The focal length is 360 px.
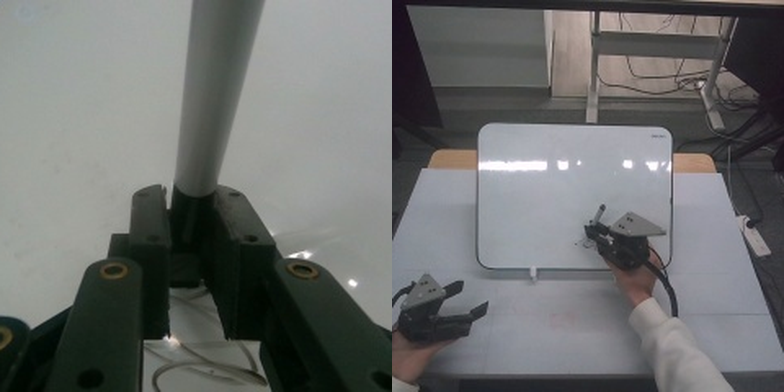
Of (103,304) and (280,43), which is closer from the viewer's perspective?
(103,304)

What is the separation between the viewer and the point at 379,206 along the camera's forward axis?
0.105 m

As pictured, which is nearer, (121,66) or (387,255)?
(387,255)

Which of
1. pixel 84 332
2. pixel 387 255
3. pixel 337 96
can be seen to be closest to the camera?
pixel 84 332

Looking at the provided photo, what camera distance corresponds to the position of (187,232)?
3.80 inches

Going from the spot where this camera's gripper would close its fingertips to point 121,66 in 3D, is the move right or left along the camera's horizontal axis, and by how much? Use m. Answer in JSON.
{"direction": "left", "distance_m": 0.030}

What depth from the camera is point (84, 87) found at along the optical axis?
0.549 feet

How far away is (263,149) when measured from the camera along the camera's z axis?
0.124m

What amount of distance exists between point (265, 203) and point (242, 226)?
3.6 cm

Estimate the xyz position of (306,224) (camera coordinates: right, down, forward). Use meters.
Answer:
(0.032, 0.008, 0.110)

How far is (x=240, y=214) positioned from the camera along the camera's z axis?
88 mm

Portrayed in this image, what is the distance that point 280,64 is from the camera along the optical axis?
0.133 m

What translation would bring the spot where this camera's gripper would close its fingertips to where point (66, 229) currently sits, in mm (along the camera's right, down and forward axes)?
(-49, 7, 28)

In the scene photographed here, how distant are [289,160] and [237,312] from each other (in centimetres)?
5.9

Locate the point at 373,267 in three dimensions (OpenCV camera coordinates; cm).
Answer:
(4.7, 1.9, 10.1)

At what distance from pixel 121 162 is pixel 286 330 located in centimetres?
9.9

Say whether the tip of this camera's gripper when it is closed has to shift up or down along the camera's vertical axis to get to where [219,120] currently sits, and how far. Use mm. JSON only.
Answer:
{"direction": "up", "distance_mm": 22}

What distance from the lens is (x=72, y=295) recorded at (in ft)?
0.421

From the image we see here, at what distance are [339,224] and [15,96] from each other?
17.2 centimetres

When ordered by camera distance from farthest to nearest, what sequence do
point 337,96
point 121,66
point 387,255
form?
point 121,66, point 337,96, point 387,255

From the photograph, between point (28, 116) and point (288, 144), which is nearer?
point (288, 144)

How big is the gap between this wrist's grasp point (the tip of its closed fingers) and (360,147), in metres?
0.057

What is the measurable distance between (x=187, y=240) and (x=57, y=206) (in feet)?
0.247

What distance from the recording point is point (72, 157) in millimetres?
154

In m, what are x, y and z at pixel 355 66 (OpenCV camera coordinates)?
(0.052, -0.043, 0.123)

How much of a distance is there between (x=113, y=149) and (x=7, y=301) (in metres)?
0.077

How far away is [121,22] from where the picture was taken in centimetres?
17.4
